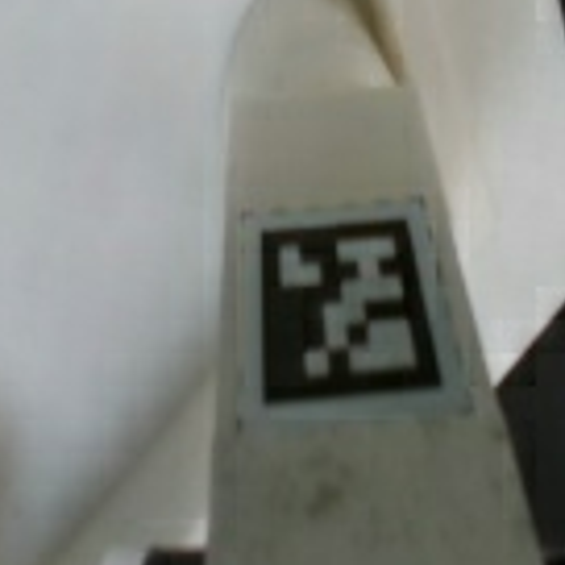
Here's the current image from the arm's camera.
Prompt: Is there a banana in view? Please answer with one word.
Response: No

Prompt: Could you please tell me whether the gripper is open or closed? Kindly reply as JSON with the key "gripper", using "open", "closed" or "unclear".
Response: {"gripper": "unclear"}

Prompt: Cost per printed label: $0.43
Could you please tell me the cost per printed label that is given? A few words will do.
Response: $0.43 per label

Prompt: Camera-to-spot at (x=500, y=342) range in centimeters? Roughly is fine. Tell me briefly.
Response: 14 centimetres, roughly.

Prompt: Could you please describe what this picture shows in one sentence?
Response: A blurry close-up shows a pale, tapering part with a square black-and-white patterned tag on it, against a whitish background with dark areas at the edges.

